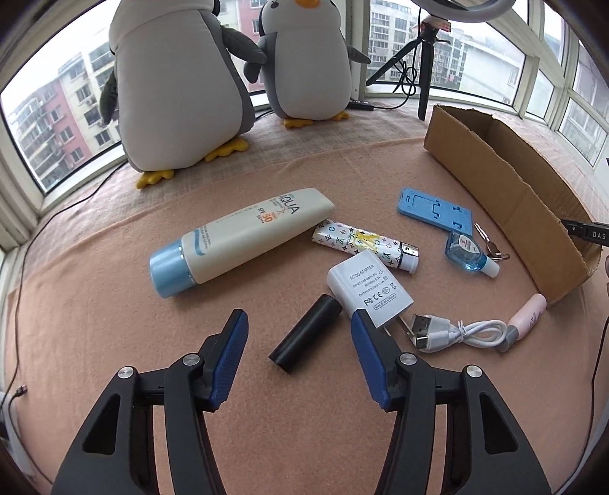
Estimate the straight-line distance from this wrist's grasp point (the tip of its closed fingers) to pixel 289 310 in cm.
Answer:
1.7

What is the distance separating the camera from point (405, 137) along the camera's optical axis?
274 millimetres

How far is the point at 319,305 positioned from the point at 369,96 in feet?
1.384

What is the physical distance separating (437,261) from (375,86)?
0.405 m

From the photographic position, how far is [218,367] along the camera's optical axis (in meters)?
0.071

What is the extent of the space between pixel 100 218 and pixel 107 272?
0.103 m

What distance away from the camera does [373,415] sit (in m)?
0.106

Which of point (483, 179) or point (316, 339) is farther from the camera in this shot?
point (483, 179)

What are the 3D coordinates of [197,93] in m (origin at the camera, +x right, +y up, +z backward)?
(-0.108, 0.169, -0.188)

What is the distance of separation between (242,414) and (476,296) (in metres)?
0.183

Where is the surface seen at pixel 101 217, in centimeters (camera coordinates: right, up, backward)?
(-25.1, 4.5, -21.4)

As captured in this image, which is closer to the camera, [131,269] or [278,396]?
[278,396]

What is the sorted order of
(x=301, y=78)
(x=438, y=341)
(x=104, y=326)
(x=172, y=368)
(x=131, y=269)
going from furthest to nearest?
(x=301, y=78)
(x=131, y=269)
(x=104, y=326)
(x=438, y=341)
(x=172, y=368)

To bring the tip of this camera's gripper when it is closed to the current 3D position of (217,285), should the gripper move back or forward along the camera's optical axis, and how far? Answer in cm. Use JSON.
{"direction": "forward", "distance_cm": 2.8}

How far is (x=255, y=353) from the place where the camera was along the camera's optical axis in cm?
13.1

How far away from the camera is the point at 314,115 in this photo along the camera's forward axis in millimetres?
280

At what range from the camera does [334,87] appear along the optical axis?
0.251 m

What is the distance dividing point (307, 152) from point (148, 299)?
0.220 metres

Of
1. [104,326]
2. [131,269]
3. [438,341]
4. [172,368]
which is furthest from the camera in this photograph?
[131,269]

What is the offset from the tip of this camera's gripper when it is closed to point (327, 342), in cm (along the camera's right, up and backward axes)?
(1.6, -1.9, -0.3)

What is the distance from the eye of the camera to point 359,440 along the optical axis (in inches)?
3.85

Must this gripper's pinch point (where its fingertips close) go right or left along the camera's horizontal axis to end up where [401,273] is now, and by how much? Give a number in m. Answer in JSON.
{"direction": "right", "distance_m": 0.073}

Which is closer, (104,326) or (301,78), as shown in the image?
(104,326)

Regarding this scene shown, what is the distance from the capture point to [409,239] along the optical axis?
0.571ft

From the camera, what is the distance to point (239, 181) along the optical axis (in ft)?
0.728

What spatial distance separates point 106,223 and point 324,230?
251 millimetres

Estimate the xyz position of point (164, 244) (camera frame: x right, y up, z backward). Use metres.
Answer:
(-0.119, 0.008, -0.181)
